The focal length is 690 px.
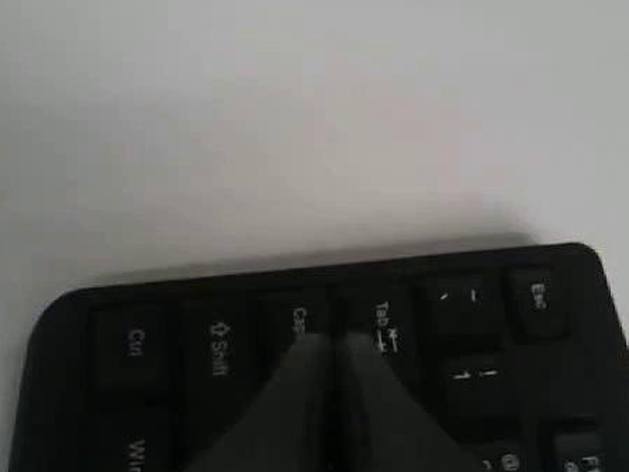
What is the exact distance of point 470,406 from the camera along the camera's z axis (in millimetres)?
153

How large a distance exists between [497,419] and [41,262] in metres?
0.116

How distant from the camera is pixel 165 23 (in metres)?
0.206

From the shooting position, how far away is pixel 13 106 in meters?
0.193

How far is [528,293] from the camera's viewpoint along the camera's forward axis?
16.3 cm

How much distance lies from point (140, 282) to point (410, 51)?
0.103 m

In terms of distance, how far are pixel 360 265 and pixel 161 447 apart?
61 mm

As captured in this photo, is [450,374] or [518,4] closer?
[450,374]

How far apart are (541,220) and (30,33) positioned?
15.4 cm

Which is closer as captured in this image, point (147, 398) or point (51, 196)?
point (147, 398)

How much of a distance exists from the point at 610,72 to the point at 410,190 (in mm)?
74

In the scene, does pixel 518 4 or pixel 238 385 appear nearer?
pixel 238 385

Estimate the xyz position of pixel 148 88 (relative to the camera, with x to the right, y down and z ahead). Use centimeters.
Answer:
(-4.7, -4.2, 19.7)

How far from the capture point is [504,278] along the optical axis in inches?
6.53

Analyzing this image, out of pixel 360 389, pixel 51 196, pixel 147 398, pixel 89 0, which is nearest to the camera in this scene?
pixel 360 389

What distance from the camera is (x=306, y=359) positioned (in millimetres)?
103

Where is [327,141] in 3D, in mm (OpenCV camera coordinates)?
(4, -26, 193)

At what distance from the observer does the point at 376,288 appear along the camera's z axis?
6.41 inches

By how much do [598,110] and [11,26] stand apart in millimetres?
172

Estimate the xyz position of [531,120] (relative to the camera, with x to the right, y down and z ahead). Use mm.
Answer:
(62, -33, 199)

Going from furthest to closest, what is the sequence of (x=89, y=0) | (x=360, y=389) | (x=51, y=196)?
(x=89, y=0)
(x=51, y=196)
(x=360, y=389)

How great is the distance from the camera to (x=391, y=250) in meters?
0.182

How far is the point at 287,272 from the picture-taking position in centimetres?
16.7
